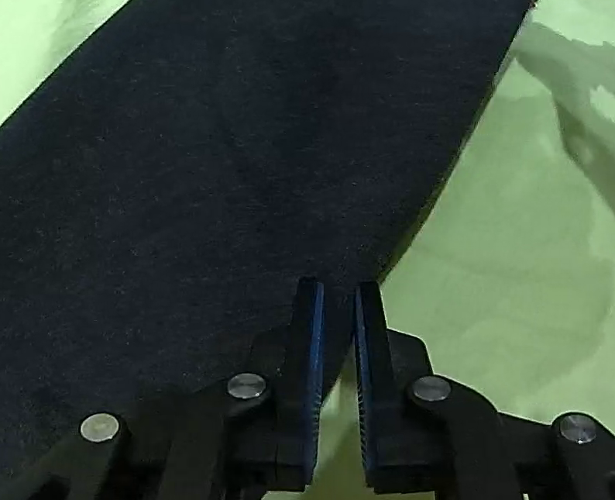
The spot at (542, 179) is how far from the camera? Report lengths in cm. 16.9 centimeters.
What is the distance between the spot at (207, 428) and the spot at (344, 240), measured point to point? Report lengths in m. About 0.087 meters.
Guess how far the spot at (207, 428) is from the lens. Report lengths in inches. It's 2.9 inches away.
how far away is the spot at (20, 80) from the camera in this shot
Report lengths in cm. Estimated at 14.4 centimeters.
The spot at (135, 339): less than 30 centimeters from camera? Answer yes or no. yes
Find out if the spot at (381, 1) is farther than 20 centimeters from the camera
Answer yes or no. no
